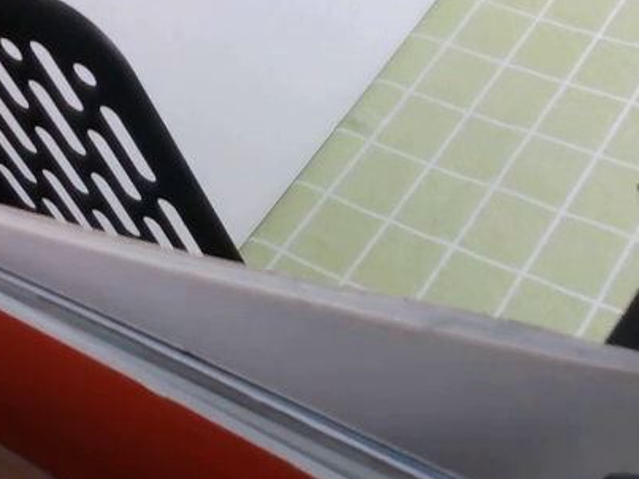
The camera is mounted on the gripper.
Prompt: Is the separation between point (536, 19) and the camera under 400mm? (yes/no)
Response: no

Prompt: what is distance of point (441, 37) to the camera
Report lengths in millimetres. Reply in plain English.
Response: It's about 706mm away.

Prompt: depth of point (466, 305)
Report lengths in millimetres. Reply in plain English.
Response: The depth is 540mm.

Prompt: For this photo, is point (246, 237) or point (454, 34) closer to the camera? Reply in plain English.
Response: Point (246, 237) is closer to the camera.

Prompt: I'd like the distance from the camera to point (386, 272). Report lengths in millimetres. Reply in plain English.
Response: 563mm from the camera.

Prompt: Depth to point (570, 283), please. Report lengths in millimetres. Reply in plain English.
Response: 544mm.

